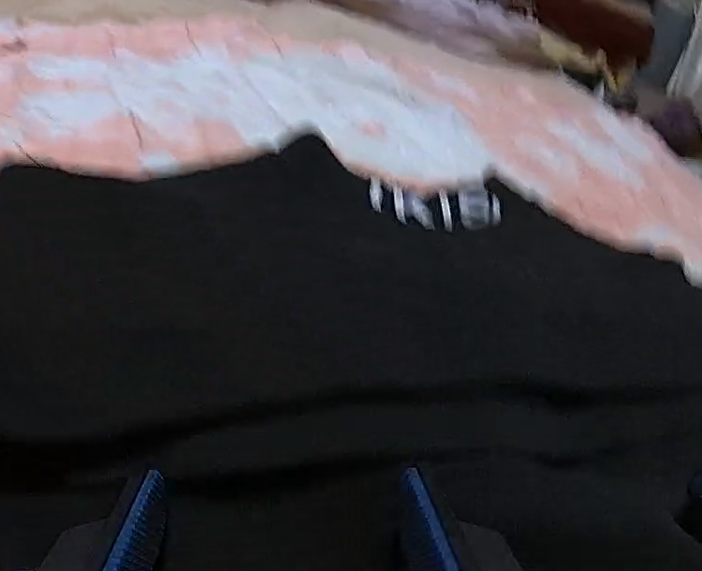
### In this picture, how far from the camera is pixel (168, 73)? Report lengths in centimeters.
41.0

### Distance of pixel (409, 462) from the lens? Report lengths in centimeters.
16.0

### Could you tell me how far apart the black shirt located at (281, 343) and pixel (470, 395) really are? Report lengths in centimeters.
6.5

